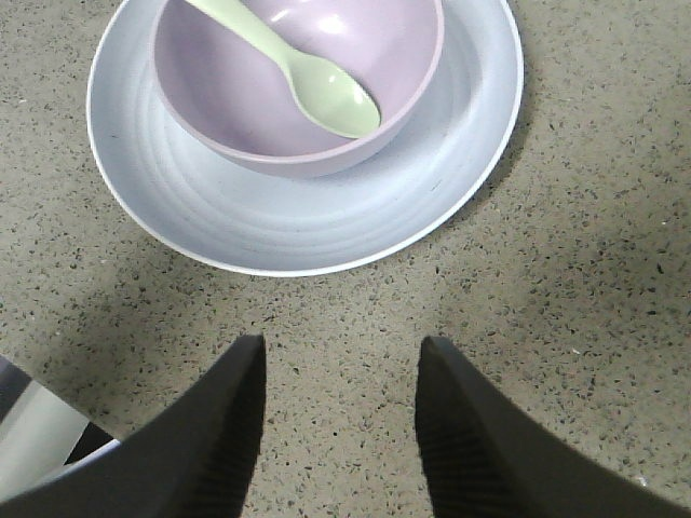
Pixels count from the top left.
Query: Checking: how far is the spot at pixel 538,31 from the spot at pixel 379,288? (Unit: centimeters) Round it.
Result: 17 cm
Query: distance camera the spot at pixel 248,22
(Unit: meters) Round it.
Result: 0.25 m
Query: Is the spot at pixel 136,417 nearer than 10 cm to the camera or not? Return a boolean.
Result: false
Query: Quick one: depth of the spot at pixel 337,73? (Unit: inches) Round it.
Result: 11 in
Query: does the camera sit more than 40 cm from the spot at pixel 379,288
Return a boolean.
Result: false
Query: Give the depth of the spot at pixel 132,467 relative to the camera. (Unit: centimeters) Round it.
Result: 7 cm
